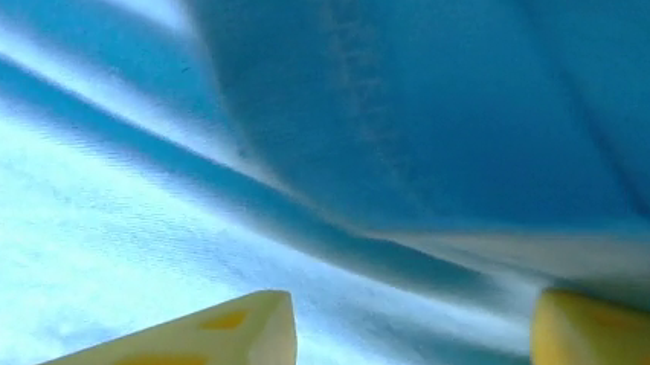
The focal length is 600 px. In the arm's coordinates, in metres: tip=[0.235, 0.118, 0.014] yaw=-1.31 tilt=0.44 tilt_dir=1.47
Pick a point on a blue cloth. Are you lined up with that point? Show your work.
Blue cloth: pixel (415, 26)
Where the gripper would land: (424, 311)
Gap right in the picture ~ -0.001 m
Gap up in the picture ~ 0.046 m
Picture right, in the arm's axes = (cos(yaw), sin(yaw)) = (cos(-1.31), sin(-1.31)) = (0.258, -0.966)
Picture up, in the arm's axes = (-sin(yaw), cos(yaw)) = (0.966, 0.258)
Move = gap right * picture right + gap up * picture up = -0.001 * (0.258, -0.966) + 0.046 * (0.966, 0.258) = (0.044, 0.013) m
New position = tip + move = (0.235, 0.118) + (0.044, 0.013) = (0.279, 0.131) m
Distance to move = sqrt(0.044**2 + 0.013**2) = 0.046 m
Lined up (within 0.02 m)? 0.046 >= 0.02, so no
